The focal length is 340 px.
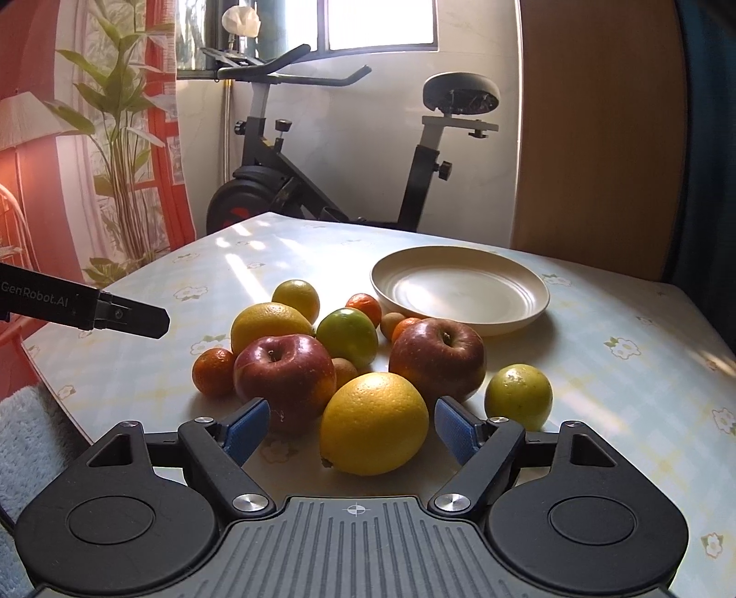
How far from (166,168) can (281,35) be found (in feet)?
3.101

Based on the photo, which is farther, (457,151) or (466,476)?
(457,151)

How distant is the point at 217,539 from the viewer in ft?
0.156

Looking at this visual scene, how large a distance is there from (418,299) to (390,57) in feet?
3.481

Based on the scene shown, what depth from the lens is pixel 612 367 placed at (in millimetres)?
251

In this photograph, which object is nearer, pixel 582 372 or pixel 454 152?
pixel 582 372

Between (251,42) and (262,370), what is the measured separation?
169.3cm

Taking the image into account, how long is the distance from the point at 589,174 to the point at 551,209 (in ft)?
0.315

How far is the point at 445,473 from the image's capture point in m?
0.183

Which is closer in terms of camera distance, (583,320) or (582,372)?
(582,372)

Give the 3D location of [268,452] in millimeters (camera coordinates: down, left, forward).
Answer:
(82, 53, 202)

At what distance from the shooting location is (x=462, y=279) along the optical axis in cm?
39.9

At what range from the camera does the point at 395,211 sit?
1.218 metres

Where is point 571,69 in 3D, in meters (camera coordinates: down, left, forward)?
(-0.403, -0.347, 0.348)

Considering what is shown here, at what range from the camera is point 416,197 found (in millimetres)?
889

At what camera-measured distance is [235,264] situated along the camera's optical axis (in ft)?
1.556

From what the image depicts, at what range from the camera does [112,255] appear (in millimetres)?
707

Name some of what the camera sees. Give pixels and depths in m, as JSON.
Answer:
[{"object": "floral-patterned worktop", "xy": [598, 331], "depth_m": 0.301}, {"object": "empty cream round plate", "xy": [460, 288], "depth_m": 0.381}, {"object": "big yellow citrus fruit", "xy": [375, 423], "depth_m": 0.164}]
